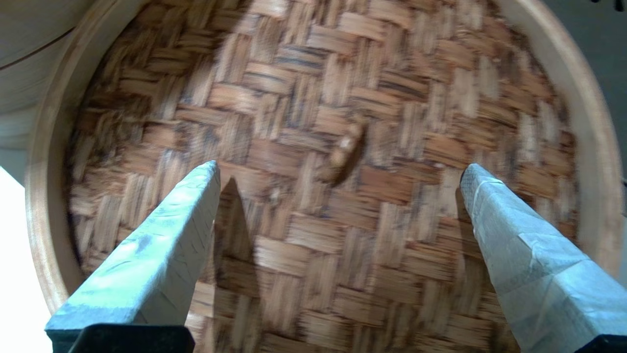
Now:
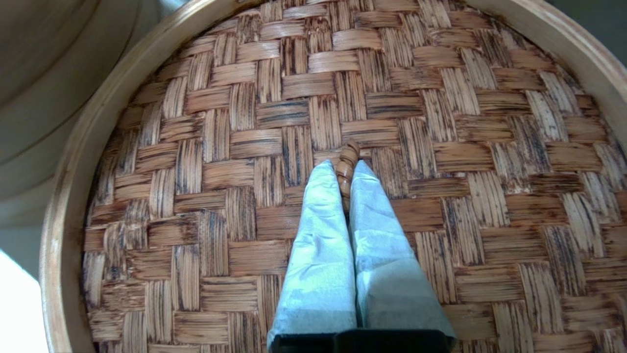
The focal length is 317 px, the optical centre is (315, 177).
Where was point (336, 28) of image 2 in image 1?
out of view
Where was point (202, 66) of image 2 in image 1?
out of view
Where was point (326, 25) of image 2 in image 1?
out of view
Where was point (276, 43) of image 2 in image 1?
out of view
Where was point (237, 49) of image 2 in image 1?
out of view
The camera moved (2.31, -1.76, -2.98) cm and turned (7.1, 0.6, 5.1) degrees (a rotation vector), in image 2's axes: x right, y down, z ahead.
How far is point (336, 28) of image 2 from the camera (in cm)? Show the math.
Same point in image 1: out of view, so can't triangulate
Depth by eye ~ 17.8 cm
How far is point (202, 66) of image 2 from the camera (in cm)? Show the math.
Same point in image 1: out of view, so can't triangulate
Depth by eye ~ 18.0 cm
